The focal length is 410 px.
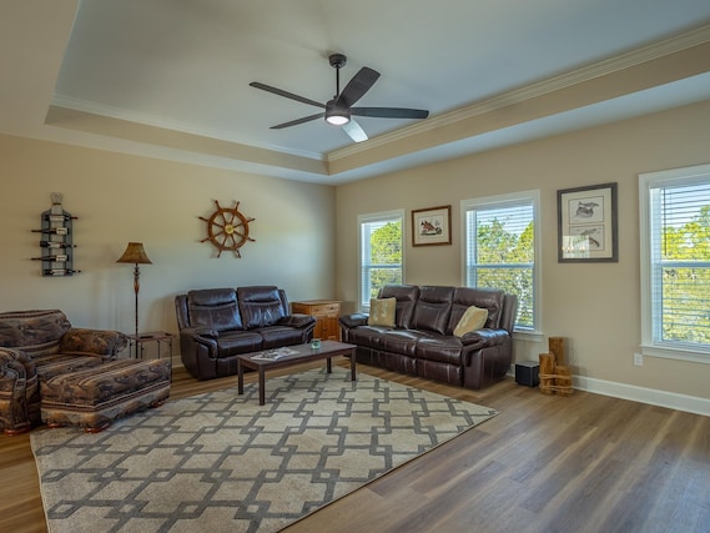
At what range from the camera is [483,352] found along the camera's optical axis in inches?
164

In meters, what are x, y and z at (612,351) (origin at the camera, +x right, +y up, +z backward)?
(2.59, -0.85, -4.03)

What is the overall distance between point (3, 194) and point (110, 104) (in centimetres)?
146

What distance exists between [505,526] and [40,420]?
11.8 feet

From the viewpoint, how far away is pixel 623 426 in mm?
3239

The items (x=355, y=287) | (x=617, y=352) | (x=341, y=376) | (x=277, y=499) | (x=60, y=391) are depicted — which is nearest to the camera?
(x=277, y=499)

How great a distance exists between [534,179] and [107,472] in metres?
4.76

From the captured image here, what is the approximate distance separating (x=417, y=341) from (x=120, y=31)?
3870 mm

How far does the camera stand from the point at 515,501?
2.26 meters

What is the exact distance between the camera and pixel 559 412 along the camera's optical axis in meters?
3.56

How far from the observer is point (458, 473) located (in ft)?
8.41

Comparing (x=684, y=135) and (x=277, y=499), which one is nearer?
(x=277, y=499)

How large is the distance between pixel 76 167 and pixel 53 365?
2.39 metres

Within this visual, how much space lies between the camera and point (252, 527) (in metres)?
2.06

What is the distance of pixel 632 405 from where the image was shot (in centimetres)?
371

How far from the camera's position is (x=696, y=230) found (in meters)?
3.55

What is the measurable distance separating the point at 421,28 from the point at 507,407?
3.26 meters

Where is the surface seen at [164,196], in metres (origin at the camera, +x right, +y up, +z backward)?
(-2.50, 0.92, -5.43)

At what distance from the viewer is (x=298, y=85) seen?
12.9 ft

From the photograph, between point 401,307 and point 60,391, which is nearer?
point 60,391

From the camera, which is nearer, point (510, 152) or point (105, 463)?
point (105, 463)

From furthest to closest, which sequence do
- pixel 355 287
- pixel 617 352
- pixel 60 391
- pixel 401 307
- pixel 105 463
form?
1. pixel 355 287
2. pixel 401 307
3. pixel 617 352
4. pixel 60 391
5. pixel 105 463

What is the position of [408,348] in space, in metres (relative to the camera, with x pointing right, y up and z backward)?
(0.62, -0.95, -4.69)
